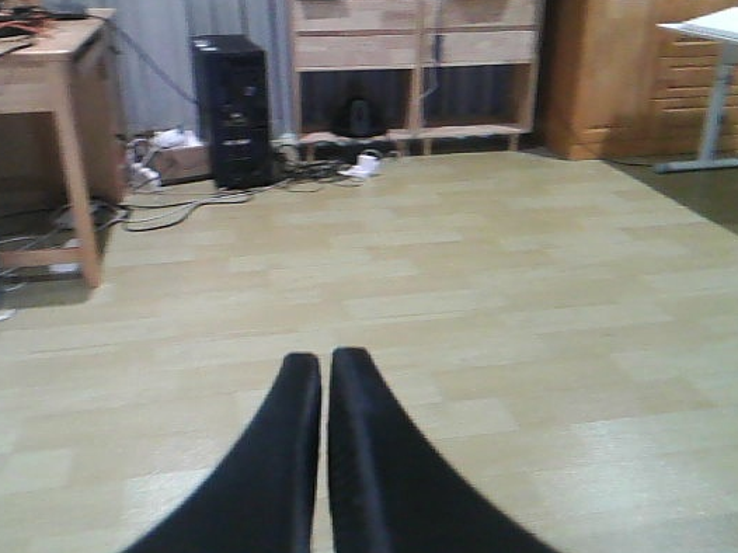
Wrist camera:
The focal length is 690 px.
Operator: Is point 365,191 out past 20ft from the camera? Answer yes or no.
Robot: no
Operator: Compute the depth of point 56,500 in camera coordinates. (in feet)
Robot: 4.5
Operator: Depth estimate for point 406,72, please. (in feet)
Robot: 11.2
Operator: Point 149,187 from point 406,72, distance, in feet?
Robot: 4.5
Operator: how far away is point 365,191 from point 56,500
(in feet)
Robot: 6.3
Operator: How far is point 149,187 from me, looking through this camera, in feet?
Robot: 9.8
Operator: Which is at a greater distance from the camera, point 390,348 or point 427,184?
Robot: point 427,184
